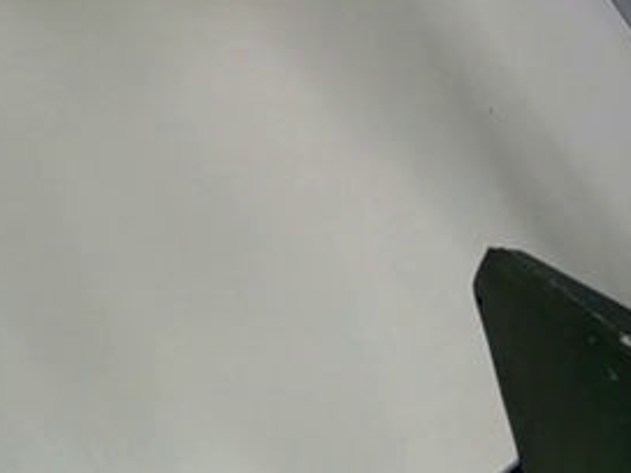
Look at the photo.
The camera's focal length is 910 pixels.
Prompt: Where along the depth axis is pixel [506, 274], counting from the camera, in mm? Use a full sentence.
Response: Along the camera's viewing axis, pixel [506, 274] is 142 millimeters out.

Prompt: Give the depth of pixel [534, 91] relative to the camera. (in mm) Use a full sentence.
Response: Pixel [534, 91] lies at roughly 671 millimeters from the camera.

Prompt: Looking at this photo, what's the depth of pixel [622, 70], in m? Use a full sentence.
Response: The camera sees pixel [622, 70] at a depth of 0.754 meters.

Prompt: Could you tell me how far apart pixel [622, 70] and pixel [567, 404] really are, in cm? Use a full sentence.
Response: distance from pixel [622, 70] to pixel [567, 404] is roughly 69.1 centimeters

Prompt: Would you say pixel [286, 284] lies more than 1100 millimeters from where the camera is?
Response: Nope.

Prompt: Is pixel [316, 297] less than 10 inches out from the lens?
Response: Nope.

